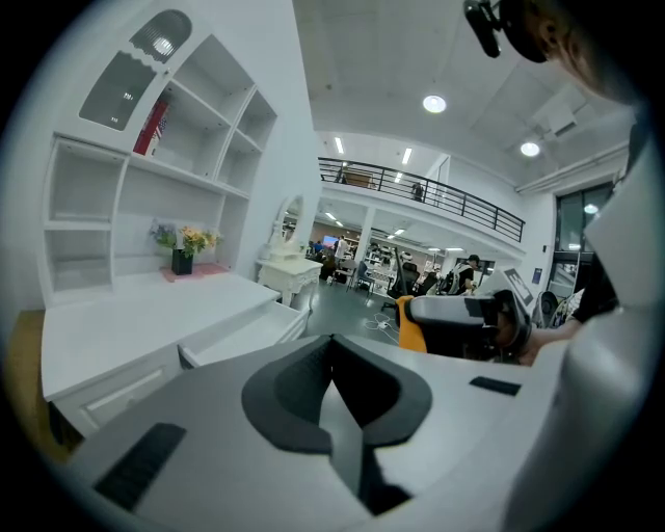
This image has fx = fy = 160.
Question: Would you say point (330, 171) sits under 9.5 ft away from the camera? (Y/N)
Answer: N

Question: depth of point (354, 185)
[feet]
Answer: 13.7 ft

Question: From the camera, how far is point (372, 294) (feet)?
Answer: 14.2 ft

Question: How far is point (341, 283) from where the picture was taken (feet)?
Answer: 15.0 ft

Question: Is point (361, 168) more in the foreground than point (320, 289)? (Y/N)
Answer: N

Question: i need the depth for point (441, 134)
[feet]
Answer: 9.7 ft

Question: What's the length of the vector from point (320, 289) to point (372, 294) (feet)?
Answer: 5.3 ft

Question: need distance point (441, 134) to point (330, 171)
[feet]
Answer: 10.9 ft

